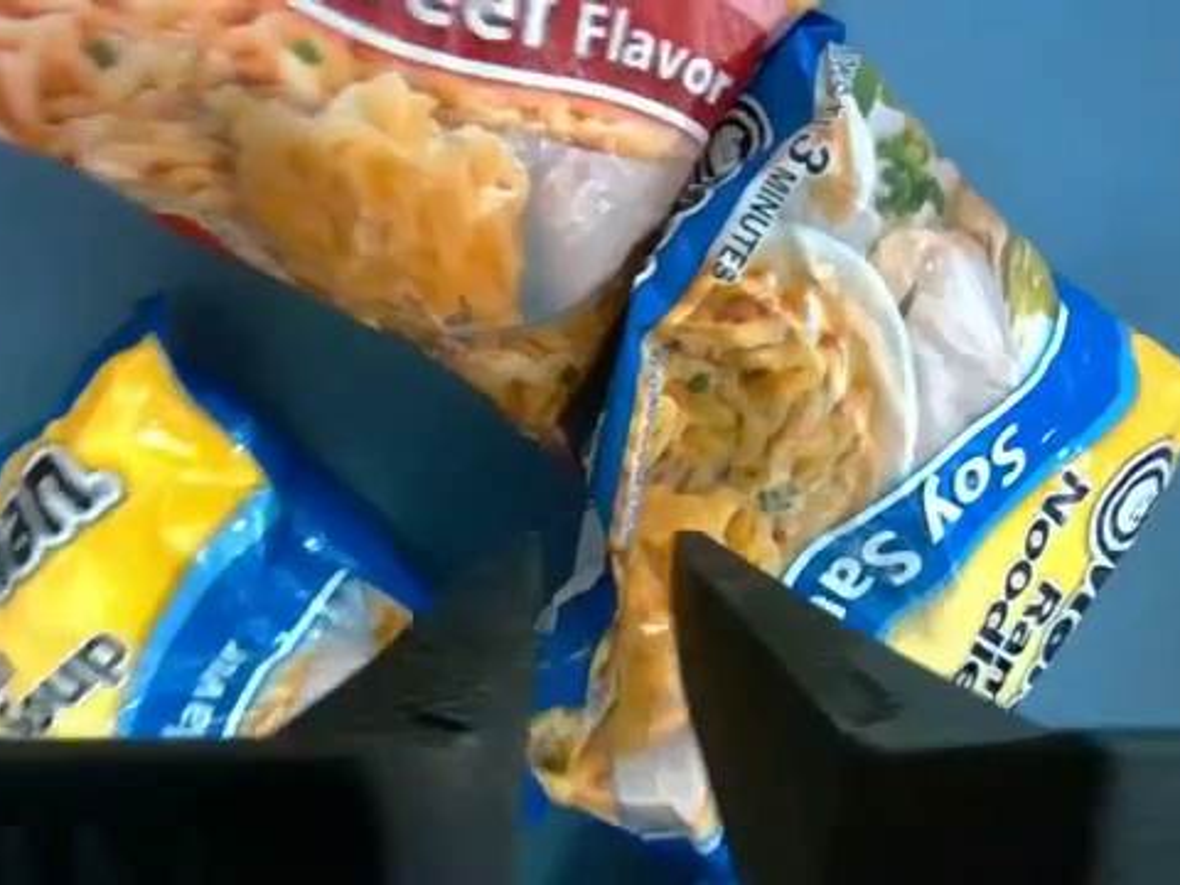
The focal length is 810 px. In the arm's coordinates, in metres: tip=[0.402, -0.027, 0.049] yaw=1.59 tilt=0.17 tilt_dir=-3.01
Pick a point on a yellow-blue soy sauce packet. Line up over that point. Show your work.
Yellow-blue soy sauce packet: pixel (920, 419)
Going straight down, the gripper lands at: (622, 570)
Offset right in the image ~ 0.043 m
Offset up in the image ~ 0.020 m
Image right, in the arm's axes = (cos(yaw), sin(yaw)) = (cos(1.59), sin(1.59)) = (-0.019, 1.000)
Image up, in the arm's axes = (-sin(yaw), cos(yaw)) = (-1.000, -0.019)
Move = offset right * image right + offset up * image up = 0.043 * (-0.019, 1.000) + 0.020 * (-1.000, -0.019) = (-0.021, 0.043) m
Target = tip + move = (0.402, -0.027) + (-0.021, 0.043) = (0.381, 0.016) m
Length of the move = sqrt((-0.021)**2 + 0.043**2) = 0.048 m
Lined up to begin with (within 0.02 m)? 0.048 >= 0.02, so no
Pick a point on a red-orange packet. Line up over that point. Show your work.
Red-orange packet: pixel (382, 148)
Going straight down, the gripper lands at: (622, 570)
Offset right in the image ~ -0.029 m
Offset up in the image ~ 0.055 m
Image right, in the arm's axes = (cos(yaw), sin(yaw)) = (cos(1.59), sin(1.59)) = (-0.019, 1.000)
Image up, in the arm's axes = (-sin(yaw), cos(yaw)) = (-1.000, -0.019)
Move = offset right * image right + offset up * image up = -0.029 * (-0.019, 1.000) + 0.055 * (-1.000, -0.019) = (-0.054, -0.030) m
Target = tip + move = (0.402, -0.027) + (-0.054, -0.030) = (0.348, -0.057) m
Length of the move = sqrt((-0.054)**2 + (-0.030)**2) = 0.062 m
Lined up to begin with (within 0.02 m)? 0.062 >= 0.02, so no
